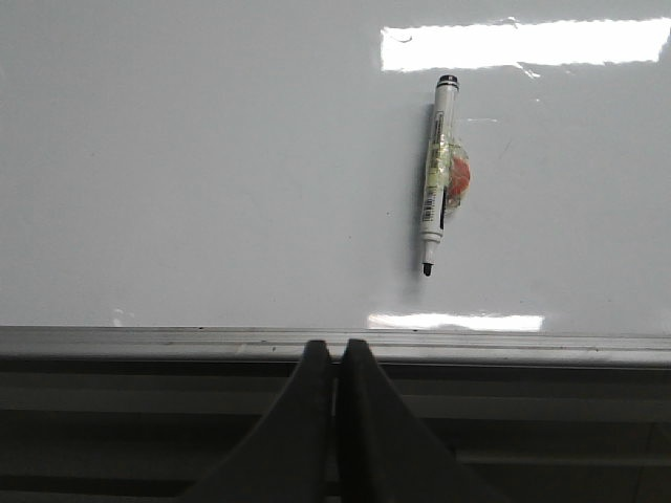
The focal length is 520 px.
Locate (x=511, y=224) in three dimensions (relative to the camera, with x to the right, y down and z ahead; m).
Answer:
(0.117, -0.004, 0.345)

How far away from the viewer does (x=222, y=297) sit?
333mm

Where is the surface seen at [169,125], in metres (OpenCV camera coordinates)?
(-0.116, -0.073, 0.361)

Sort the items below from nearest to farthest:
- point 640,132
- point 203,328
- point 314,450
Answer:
1. point 314,450
2. point 203,328
3. point 640,132

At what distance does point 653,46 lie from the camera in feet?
1.224

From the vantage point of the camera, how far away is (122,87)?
1.208 ft

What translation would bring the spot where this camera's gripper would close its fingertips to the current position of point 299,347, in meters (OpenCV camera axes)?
(-0.023, 0.040, 0.207)

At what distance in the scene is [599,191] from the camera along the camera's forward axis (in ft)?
1.146

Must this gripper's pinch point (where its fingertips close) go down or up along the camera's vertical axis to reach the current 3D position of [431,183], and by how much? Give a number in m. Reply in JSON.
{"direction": "up", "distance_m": 0.063}

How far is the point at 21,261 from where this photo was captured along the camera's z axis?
1.113ft

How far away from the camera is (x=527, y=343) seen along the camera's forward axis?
326 millimetres

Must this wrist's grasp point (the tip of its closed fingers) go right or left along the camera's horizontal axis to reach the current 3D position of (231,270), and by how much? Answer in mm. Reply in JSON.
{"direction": "left", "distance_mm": 68}

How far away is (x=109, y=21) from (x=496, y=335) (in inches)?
13.72

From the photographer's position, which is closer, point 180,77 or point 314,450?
point 314,450

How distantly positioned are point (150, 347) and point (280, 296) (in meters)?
0.085

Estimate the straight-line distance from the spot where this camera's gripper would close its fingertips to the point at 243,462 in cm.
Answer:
4.9

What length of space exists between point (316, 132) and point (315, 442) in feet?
0.993

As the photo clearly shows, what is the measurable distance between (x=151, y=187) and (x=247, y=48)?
12.1cm

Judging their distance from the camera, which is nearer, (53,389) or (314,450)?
(314,450)

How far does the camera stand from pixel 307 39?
0.377 meters

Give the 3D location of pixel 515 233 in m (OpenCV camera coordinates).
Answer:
(0.119, 0.002, 0.344)

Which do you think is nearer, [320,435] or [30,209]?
[320,435]

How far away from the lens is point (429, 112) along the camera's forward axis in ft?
1.193

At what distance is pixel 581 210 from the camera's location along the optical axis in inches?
13.64

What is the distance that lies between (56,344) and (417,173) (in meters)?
0.255

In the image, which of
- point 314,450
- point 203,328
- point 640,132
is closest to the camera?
point 314,450

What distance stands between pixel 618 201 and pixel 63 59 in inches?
15.64
